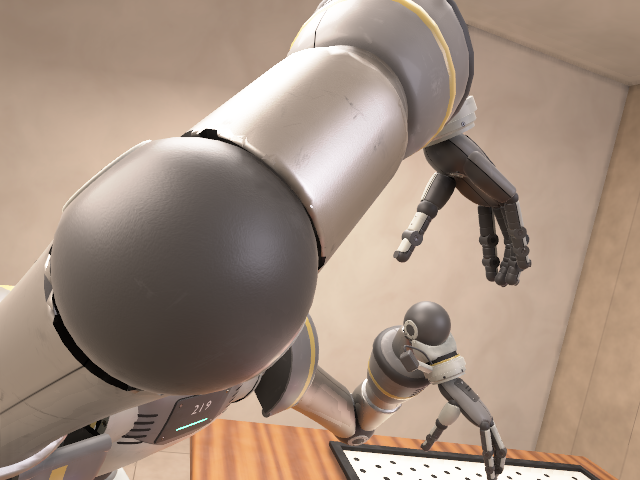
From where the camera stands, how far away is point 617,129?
333.1cm

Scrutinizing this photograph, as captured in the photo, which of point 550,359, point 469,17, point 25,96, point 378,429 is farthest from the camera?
point 550,359

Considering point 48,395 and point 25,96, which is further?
point 25,96

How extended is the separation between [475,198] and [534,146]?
3.055 meters

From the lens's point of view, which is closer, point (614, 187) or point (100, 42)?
point (100, 42)

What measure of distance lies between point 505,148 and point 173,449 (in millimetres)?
2635

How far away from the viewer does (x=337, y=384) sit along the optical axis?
863 millimetres

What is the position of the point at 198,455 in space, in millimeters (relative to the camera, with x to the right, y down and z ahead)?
(-280, 497, 1121)

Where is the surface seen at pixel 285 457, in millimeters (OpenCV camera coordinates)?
(-85, 538, 1203)

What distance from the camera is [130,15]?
2477mm

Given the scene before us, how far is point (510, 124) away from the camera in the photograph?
10.210ft

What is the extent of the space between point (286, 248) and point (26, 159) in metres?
2.725

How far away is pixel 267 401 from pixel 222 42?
7.800 ft

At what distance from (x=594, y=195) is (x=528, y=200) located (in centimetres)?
52.9

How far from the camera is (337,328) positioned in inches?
116.38

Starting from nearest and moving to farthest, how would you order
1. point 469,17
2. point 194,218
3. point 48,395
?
point 194,218 → point 48,395 → point 469,17

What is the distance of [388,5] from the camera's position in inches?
10.24

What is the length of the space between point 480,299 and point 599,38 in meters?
1.682

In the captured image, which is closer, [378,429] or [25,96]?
[25,96]

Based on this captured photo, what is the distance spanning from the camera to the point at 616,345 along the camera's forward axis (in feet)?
9.858

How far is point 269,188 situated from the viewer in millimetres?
163

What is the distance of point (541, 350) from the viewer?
336.6 centimetres

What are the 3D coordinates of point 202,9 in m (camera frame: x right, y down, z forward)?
(-0.619, -1.215, 2.563)
